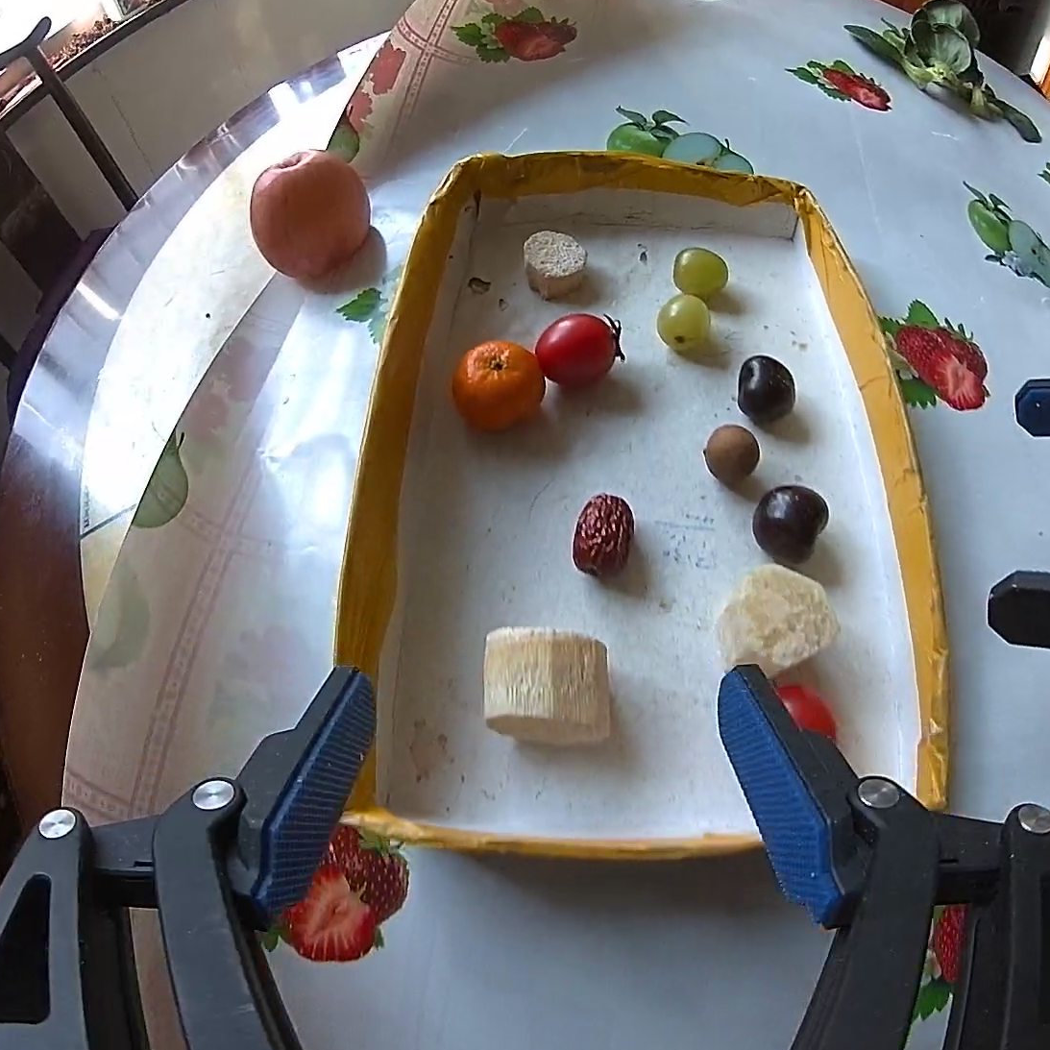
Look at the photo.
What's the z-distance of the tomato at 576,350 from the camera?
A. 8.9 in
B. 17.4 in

A.

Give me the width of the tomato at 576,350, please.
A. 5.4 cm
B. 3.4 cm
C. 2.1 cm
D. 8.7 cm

B.

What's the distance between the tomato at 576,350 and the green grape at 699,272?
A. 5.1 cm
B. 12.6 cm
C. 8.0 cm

C.

